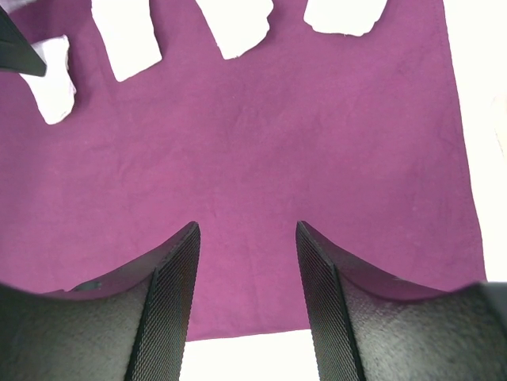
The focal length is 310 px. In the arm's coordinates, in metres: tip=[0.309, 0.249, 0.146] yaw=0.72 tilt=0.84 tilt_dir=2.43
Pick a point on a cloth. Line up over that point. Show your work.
Cloth: at (261, 143)
Spot straight below the gripper: (271, 207)
Error right in the picture ≈ -0.009 m
Error up in the picture ≈ 0.057 m
Picture right, in the arm's axes = (cos(yaw), sin(yaw)) = (cos(0.72), sin(0.72)) = (0.752, 0.659)
Picture up, in the arm's axes = (-sin(yaw), cos(yaw)) = (-0.659, 0.752)
Move = error right · picture right + error up · picture up = -0.009 · (0.752, 0.659) + 0.057 · (-0.659, 0.752) = (-0.044, 0.037) m
Target = tip + move = (0.309, 0.249) + (-0.044, 0.037) = (0.265, 0.286) m
Length of the move = √((-0.044)² + 0.037²) = 0.057 m
Lined up to begin with (within 0.02 m)? 0.057 ≥ 0.02, so no
